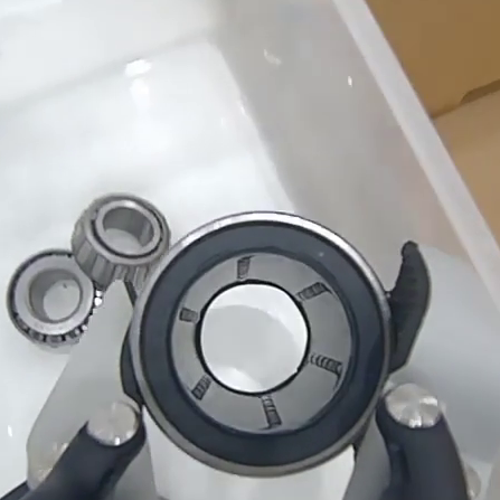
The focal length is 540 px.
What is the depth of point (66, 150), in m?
0.230
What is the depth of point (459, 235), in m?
0.129
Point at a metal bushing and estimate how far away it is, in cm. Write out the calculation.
Location: (121, 233)
Edges: (92, 279), (146, 200)
Span in the image = √((146 - 92)² + (279 - 200)²) = 96 px
Real span ≈ 3.7 cm
Distance from the camera = focal length · real span / span in the image = 540 · 3.7 / 96 = 20.8 cm
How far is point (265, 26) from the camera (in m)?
0.193
